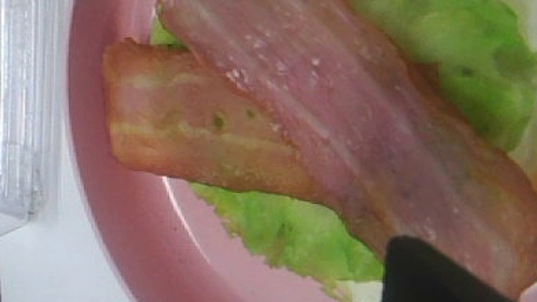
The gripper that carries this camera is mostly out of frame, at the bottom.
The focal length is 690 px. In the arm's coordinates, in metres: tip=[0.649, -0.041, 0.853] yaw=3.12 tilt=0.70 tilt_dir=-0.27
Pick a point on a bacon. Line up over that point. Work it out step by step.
Bacon: at (395, 163)
Spot straight below the gripper: (366, 187)
Offset right in the image ≈ 0.008 m
Offset up in the image ≈ 0.008 m
Image right, in the arm's axes = (cos(yaw), sin(yaw)) = (cos(3.12), sin(3.12)) = (-1.000, 0.022)
Image up, in the arm's axes = (-sin(yaw), cos(yaw)) = (-0.022, -1.000)
Move = offset right · image right + offset up · image up = 0.008 · (-1.000, 0.022) + 0.008 · (-0.022, -1.000) = (-0.008, -0.008) m
New position = tip + move = (0.649, -0.041) + (-0.008, -0.008) = (0.641, -0.049) m
Distance to move = √((-0.008)² + (-0.008)²) = 0.011 m
Already lined up (within 0.02 m)? 0.011 < 0.02, so yes
